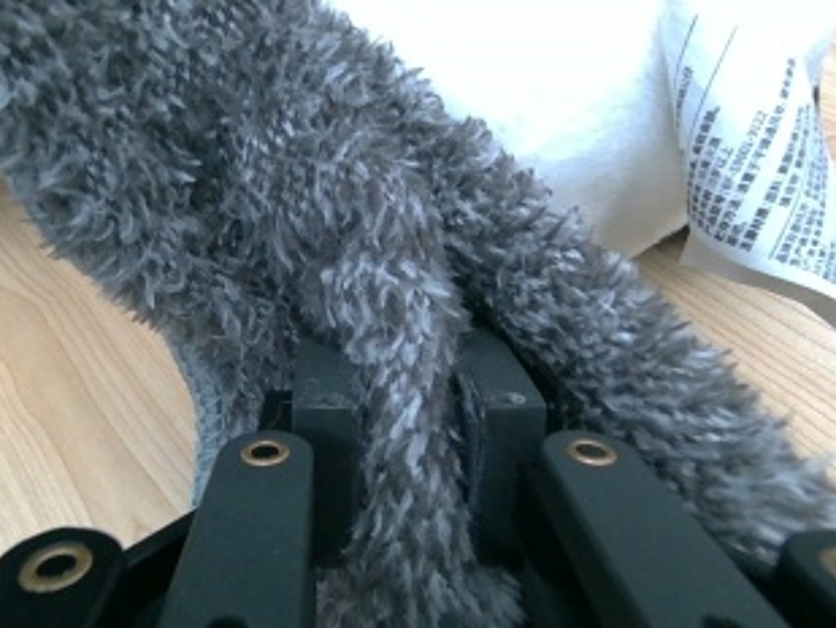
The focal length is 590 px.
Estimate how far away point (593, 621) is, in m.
0.061
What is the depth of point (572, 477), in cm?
6.6
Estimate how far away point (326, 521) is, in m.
0.077
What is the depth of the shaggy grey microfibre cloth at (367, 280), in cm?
9.7
